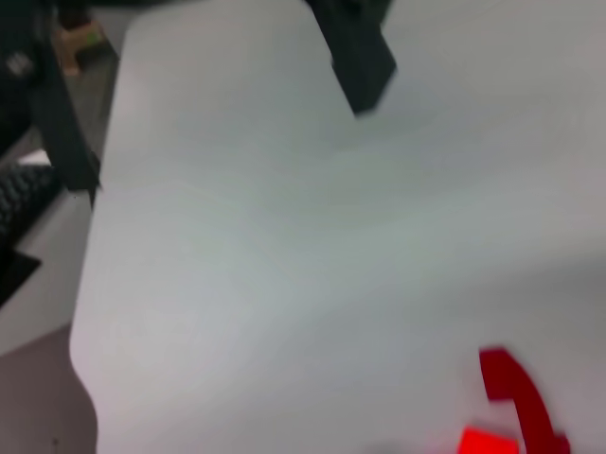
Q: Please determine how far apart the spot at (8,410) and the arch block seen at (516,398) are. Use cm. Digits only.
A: 63.6
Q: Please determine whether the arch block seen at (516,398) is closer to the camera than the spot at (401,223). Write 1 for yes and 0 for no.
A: 1
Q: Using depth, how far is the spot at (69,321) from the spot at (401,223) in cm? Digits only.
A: 44.6
